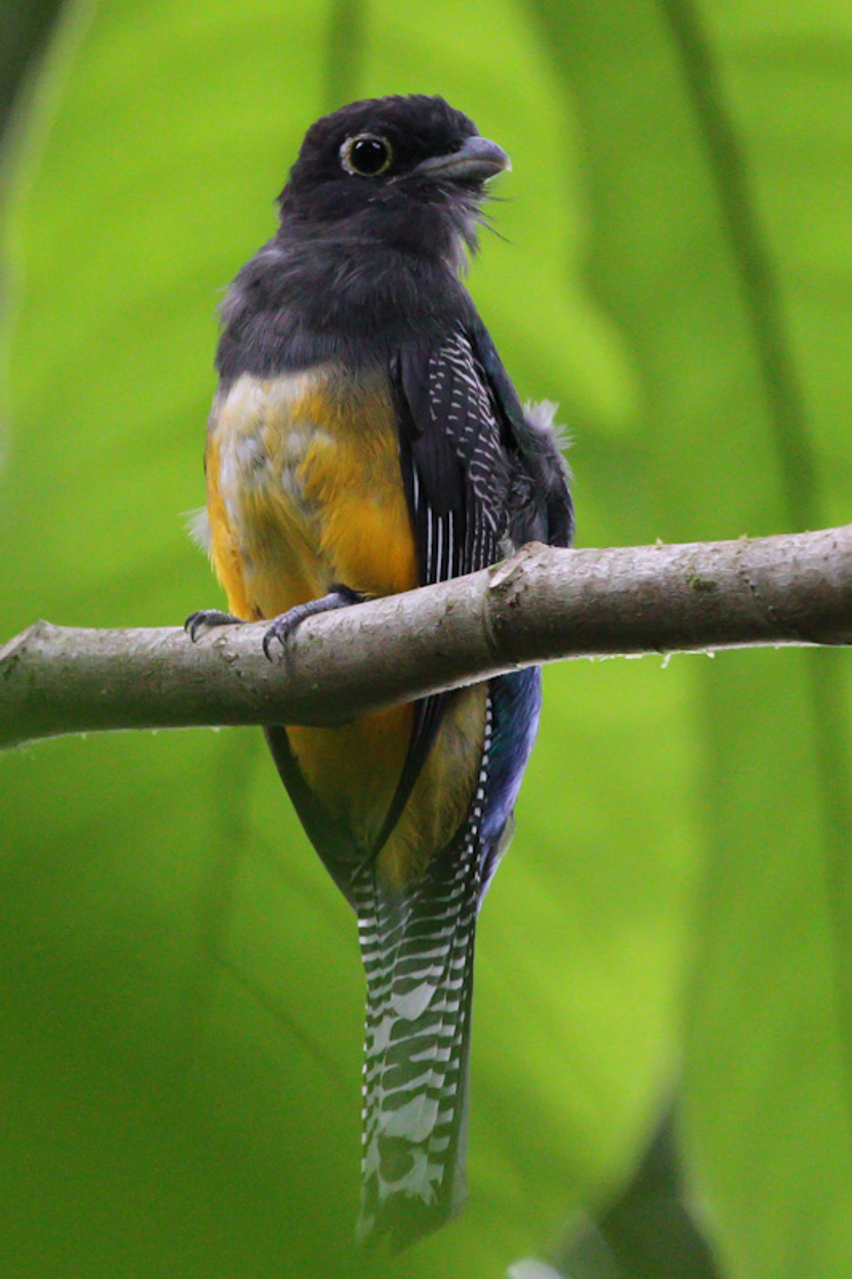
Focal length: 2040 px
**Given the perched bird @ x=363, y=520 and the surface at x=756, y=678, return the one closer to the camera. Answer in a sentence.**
It's the surface at x=756, y=678.

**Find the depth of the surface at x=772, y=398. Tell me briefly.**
10.7 inches or so.

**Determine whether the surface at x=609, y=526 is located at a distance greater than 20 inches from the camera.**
nope

